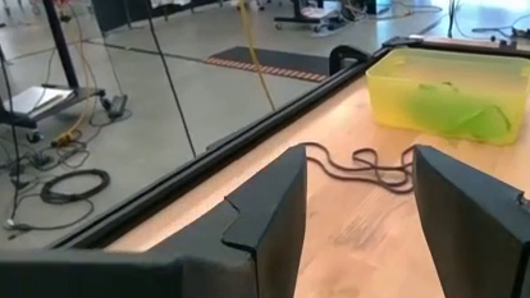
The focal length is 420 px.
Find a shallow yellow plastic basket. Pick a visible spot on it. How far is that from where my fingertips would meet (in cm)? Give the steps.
Where the fingertips would meet: pixel (360, 172), depth ≈ 11.0 cm
Shallow yellow plastic basket: pixel (451, 95), depth ≈ 46.4 cm
Forward = object depth - fingertip depth = 46.4 - 11.0 = 35.4 cm
Right of the fingertips ≈ 13.4 cm
Down from the fingertips ≈ -2.4 cm
Straight-line distance = √(forward² + right² + down²) = √(35.4² + 13.4² + (-2.4)²) = 37.9 cm
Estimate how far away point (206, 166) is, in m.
0.434
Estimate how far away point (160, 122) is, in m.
2.614
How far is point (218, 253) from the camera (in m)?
0.057
